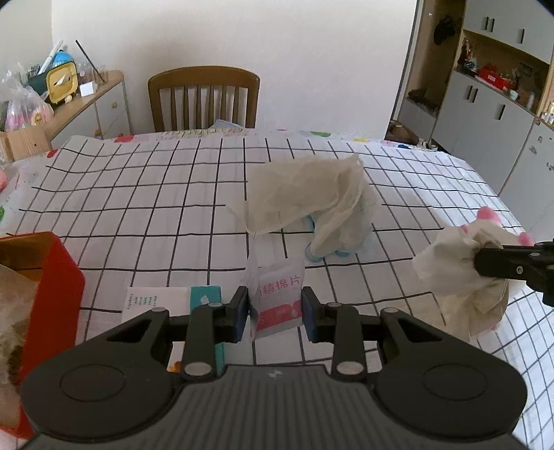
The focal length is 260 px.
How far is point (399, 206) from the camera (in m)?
0.340
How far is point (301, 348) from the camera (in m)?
0.194
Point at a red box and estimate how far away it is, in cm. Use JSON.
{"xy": [62, 303], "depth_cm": 16.1}
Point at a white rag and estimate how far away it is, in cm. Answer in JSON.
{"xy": [331, 191], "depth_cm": 25.9}
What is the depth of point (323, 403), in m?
0.047
